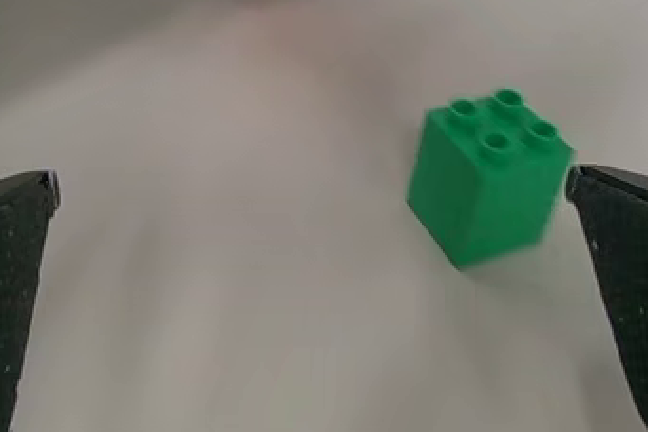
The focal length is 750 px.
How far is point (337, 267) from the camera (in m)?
0.227
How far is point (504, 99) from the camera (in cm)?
22.5
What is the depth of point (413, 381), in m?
0.196
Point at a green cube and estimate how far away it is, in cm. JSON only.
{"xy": [493, 162], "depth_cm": 20.4}
